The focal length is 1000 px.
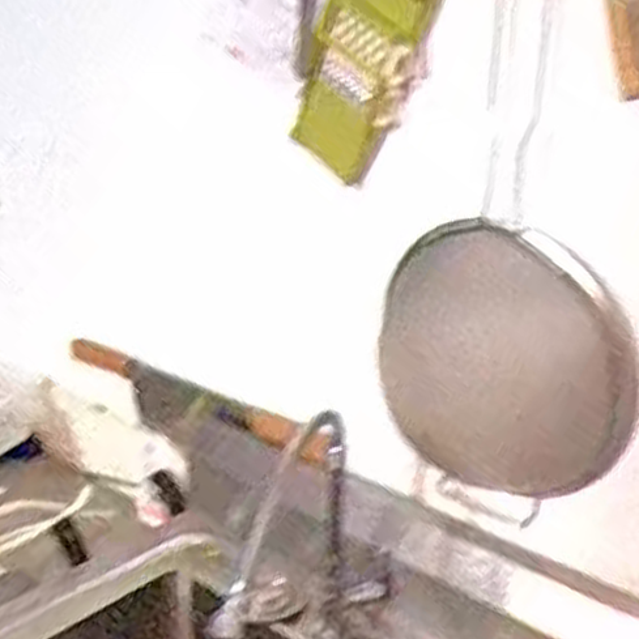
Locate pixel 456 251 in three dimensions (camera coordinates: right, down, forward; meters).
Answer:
(0.126, -0.062, 0.914)

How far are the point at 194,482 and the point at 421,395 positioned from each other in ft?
1.131

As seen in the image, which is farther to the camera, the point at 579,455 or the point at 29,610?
the point at 29,610

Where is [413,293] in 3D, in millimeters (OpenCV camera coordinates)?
(90, -25, 952)

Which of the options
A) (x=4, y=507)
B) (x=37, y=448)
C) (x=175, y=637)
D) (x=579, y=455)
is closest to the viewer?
(x=579, y=455)

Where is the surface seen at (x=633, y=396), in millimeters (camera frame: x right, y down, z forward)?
(269, 66, 849)

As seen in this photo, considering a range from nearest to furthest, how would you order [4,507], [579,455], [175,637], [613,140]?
1. [613,140]
2. [579,455]
3. [175,637]
4. [4,507]

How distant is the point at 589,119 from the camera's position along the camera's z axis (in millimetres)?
780

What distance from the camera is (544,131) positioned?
817 millimetres

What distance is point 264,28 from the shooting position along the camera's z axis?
1.006 metres

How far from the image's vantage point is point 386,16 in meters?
0.895

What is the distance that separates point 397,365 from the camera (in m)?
0.987

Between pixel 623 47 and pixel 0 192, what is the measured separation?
0.921 m

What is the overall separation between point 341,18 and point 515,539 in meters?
0.526

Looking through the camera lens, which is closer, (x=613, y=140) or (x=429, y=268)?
(x=613, y=140)

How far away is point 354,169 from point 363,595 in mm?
437

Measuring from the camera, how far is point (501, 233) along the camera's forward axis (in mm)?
876

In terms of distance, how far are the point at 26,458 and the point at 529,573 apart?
2.461 ft

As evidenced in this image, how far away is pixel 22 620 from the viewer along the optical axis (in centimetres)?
106.2

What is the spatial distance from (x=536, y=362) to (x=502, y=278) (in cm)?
8.2

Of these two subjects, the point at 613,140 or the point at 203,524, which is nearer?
the point at 613,140

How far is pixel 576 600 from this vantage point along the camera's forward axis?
1001 mm

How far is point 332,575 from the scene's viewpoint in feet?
3.424
